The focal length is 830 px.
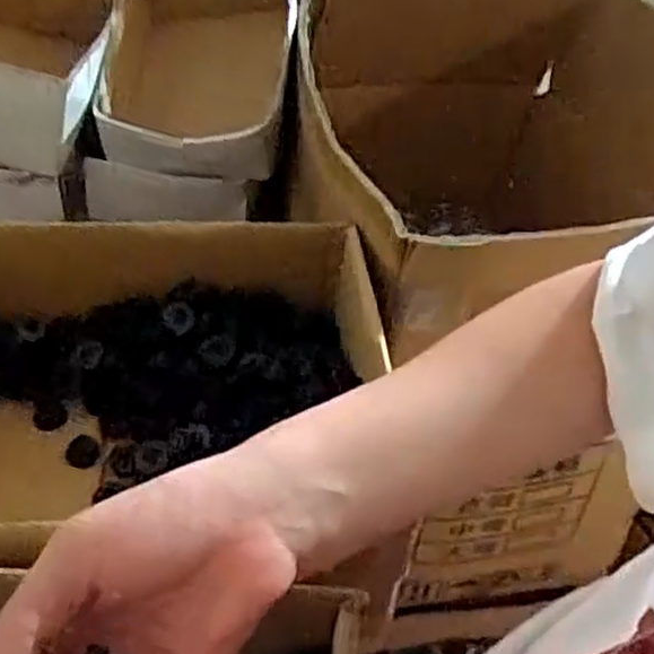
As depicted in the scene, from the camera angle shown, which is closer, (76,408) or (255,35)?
(76,408)

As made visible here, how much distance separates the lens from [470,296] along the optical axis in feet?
1.857

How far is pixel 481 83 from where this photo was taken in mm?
1001

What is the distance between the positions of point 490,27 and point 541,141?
0.231 m

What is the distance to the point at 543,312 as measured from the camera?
38.2 centimetres

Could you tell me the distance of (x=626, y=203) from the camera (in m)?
1.203

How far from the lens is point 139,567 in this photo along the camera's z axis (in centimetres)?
29.7

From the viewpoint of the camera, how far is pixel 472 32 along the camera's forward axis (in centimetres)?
91.8

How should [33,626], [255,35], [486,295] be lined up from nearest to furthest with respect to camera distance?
[33,626] → [486,295] → [255,35]

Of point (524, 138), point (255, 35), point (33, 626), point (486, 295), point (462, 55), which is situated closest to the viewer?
point (33, 626)

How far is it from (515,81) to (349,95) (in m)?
0.202

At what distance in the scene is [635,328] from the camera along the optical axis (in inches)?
13.94

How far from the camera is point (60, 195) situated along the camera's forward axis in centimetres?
71.0

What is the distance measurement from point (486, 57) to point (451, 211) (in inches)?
10.78

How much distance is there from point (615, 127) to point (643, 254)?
32.05 inches

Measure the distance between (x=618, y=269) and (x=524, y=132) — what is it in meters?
0.755

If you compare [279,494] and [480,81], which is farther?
[480,81]

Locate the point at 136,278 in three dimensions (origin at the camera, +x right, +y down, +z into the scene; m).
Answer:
(-0.139, -0.035, 0.599)

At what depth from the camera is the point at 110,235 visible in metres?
0.578

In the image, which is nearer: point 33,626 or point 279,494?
point 33,626

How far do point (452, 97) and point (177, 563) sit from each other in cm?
83.7

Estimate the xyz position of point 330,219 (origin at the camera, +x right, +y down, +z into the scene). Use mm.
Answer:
(2, -79, 607)

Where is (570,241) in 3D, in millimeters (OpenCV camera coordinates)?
(160, -57, 548)
